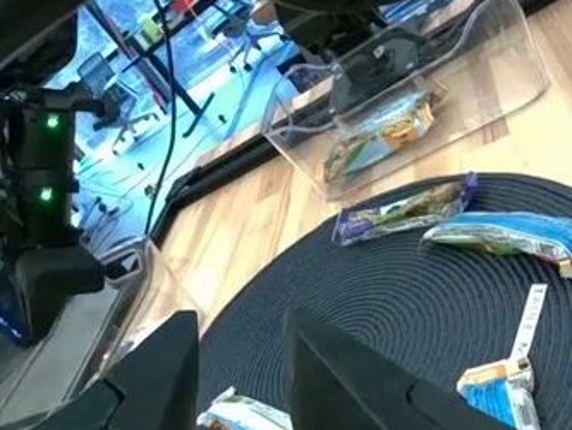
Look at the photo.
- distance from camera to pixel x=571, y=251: 35.5 cm.
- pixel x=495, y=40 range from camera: 51.3 cm.
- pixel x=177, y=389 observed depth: 7.2 cm.
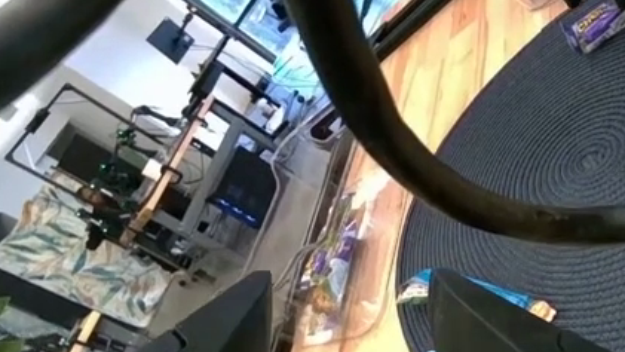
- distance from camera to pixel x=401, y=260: 44.9 cm.
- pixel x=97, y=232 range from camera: 346.0 cm.
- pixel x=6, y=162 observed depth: 380.2 cm.
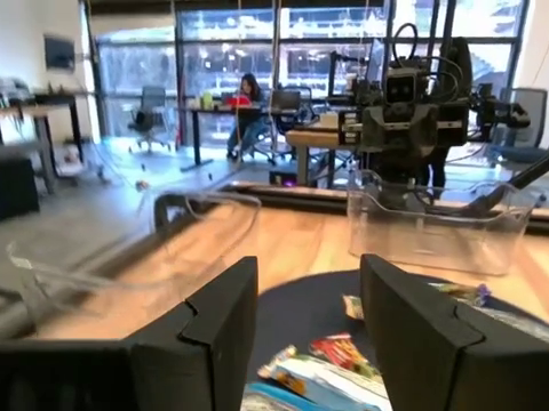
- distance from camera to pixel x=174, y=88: 505.8 cm.
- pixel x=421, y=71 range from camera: 56.8 cm.
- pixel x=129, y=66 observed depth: 511.8 cm.
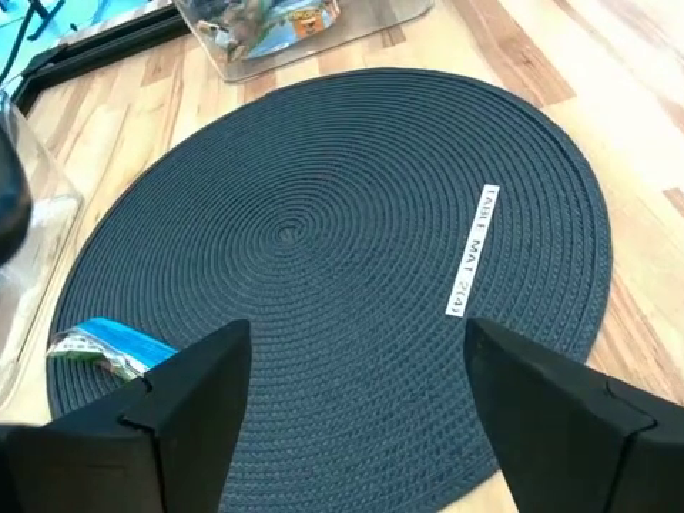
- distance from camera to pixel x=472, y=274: 26.5 cm.
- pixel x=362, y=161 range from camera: 35.0 cm.
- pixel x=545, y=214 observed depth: 27.7 cm.
